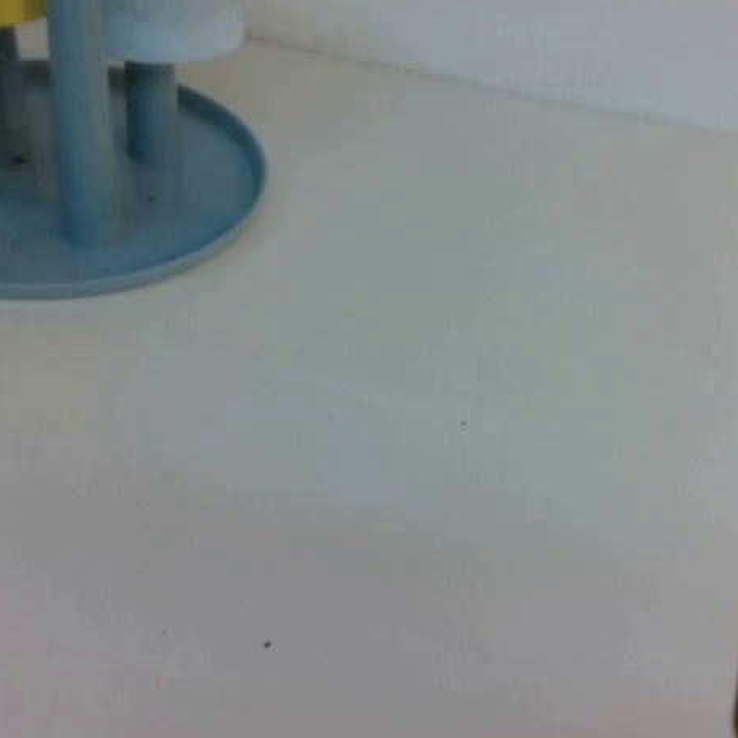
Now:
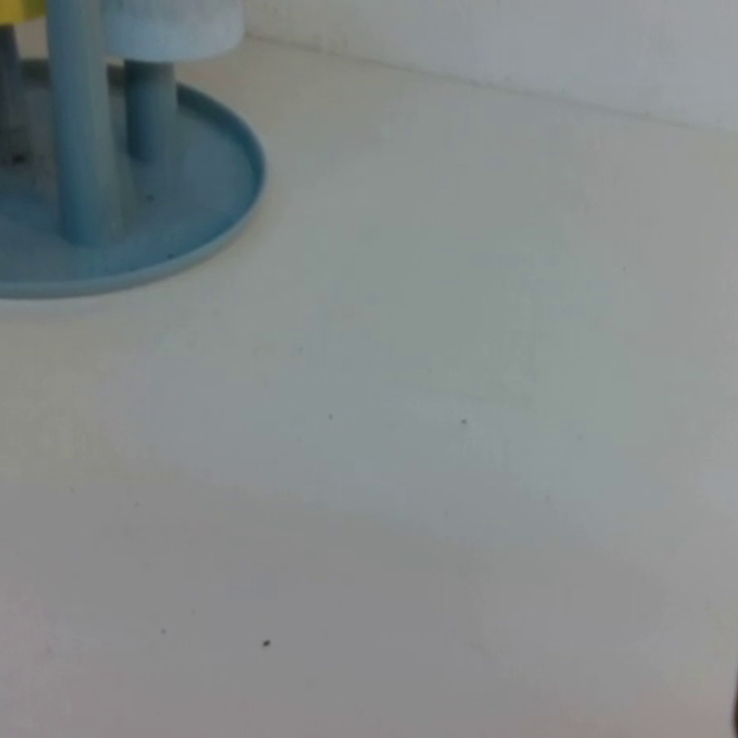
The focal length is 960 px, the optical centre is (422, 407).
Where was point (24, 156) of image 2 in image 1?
[25, 157]
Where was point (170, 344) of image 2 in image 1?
[170, 345]
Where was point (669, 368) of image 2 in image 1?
[668, 371]
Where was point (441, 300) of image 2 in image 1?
[441, 303]
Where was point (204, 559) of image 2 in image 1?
[203, 561]
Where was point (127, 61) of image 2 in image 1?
[128, 63]
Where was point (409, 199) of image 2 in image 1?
[409, 201]
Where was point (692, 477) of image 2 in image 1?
[690, 480]
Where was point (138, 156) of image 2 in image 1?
[139, 158]
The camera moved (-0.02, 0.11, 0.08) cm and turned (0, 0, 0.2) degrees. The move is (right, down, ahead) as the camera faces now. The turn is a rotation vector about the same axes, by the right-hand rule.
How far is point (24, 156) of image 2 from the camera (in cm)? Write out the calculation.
Same point in image 1: (25, 157)
Lens distortion: small
Corrected for the turn = (25, 157) rotated by (0, 0, -0.2) degrees = (24, 158)
Shift in y = 158 - 156 = 2 px, too small to triangulate
Estimated depth ~ 43.7 cm
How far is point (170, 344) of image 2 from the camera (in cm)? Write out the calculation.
Same point in image 1: (170, 345)
Lens distortion: small
Corrected for the turn = (170, 345) rotated by (0, 0, -0.2) degrees = (170, 346)
Shift in y = 346 - 344 = 2 px, too small to triangulate
Estimated depth ~ 35.8 cm
